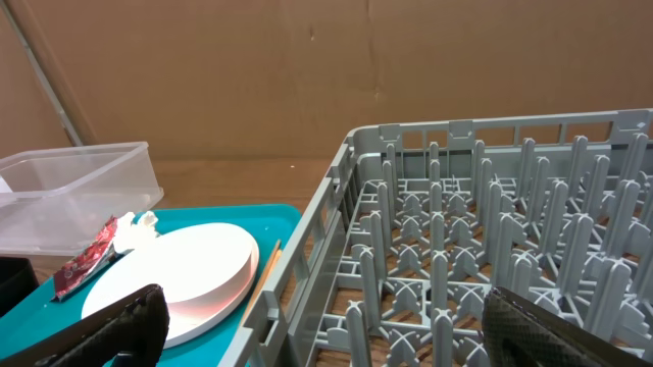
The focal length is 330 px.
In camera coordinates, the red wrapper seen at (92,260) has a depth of 16.5 inches.
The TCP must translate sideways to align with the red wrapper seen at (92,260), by 11.7 inches left.
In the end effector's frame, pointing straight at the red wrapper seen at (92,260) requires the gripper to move down.
